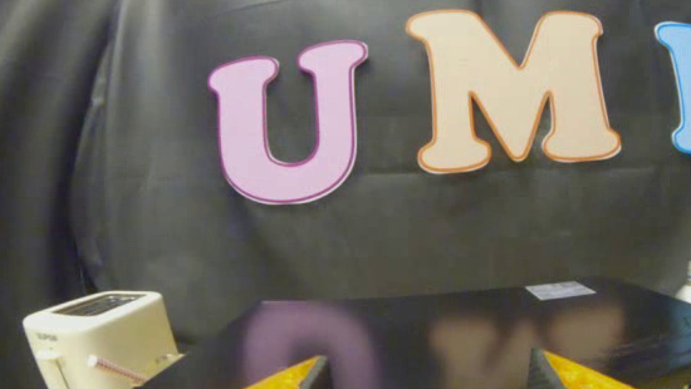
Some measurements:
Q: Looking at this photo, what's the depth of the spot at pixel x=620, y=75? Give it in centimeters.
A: 57.6 cm
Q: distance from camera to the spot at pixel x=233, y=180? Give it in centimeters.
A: 70.3 cm
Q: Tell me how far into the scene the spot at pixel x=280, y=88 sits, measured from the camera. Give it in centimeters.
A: 69.7 cm
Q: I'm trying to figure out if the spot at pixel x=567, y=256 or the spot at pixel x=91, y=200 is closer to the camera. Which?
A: the spot at pixel x=567, y=256
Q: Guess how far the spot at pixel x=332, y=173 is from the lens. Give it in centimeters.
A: 66.2 cm
